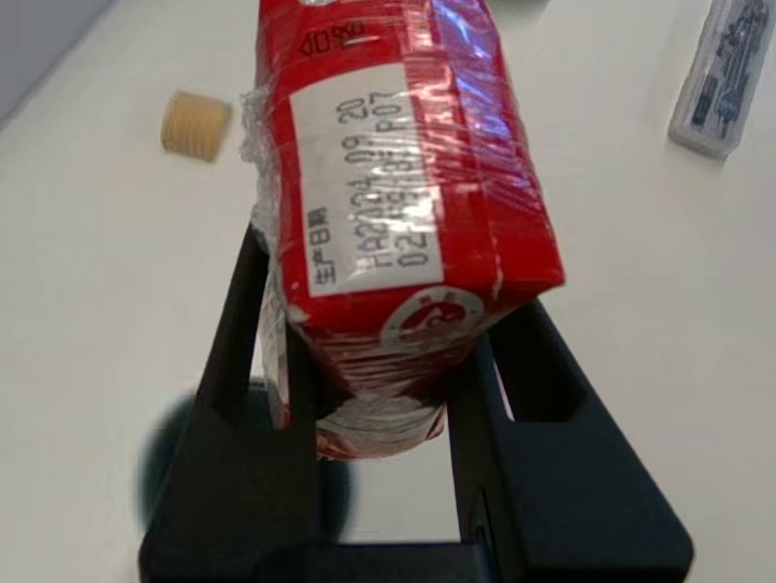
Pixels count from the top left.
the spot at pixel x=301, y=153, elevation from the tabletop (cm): 28.0
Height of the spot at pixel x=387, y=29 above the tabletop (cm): 28.2
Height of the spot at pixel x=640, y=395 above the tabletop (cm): 0.0
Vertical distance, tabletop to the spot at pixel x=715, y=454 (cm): 0.0
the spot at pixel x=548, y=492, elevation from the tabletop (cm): 27.5
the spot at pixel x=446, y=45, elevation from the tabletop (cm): 28.3
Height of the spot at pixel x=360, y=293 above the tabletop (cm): 28.2
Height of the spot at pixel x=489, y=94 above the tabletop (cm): 28.3
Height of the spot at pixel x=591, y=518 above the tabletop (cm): 27.8
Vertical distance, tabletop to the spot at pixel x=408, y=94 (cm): 28.3
